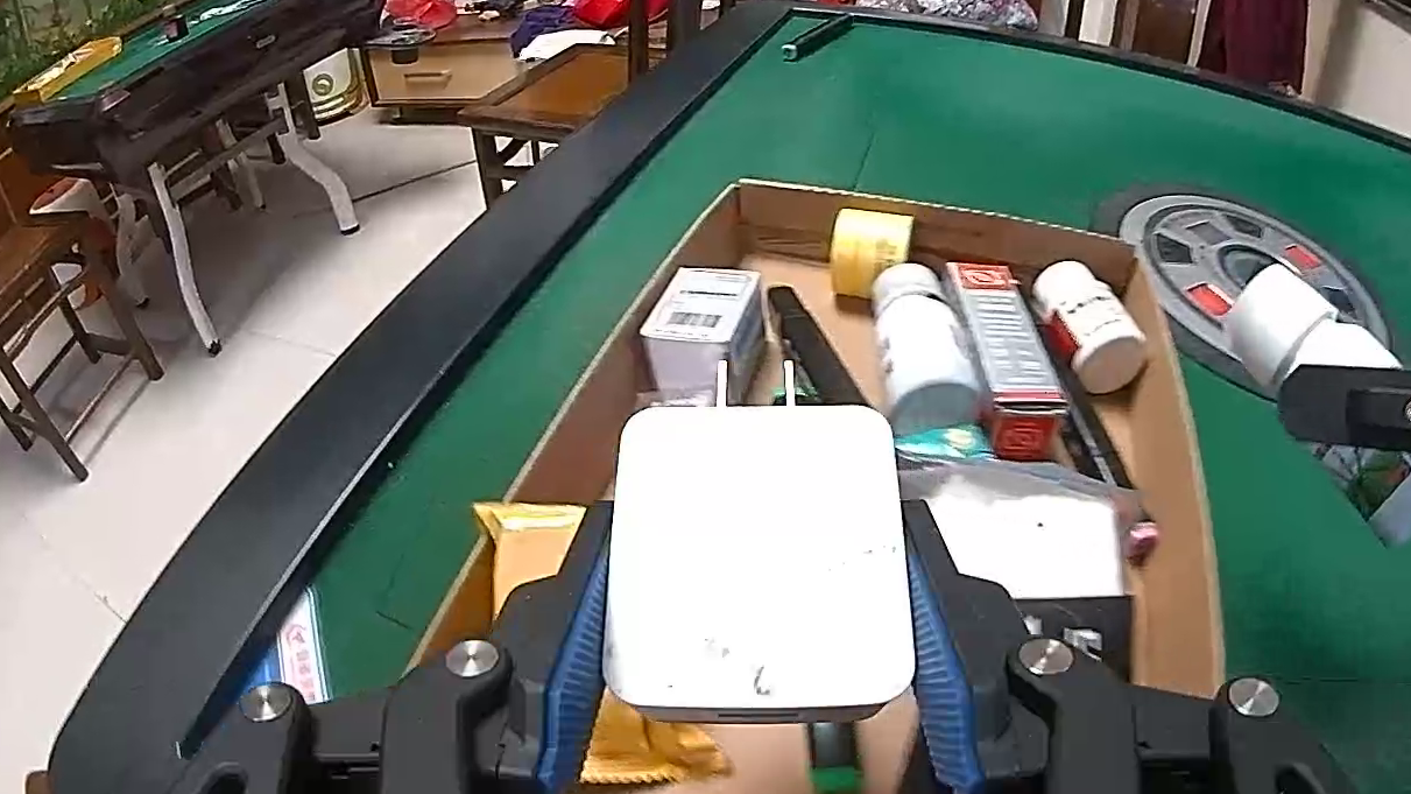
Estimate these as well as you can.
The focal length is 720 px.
shallower of the yellow tape roll at x=869, y=248 and the small white box at x=704, y=330	the small white box
farther target (the red-and-grey carton at x=1003, y=353, the flat white router at x=759, y=557)	the red-and-grey carton
spatial distance the yellow tape roll at x=869, y=248 to the cardboard tray at x=1187, y=482	161 millimetres
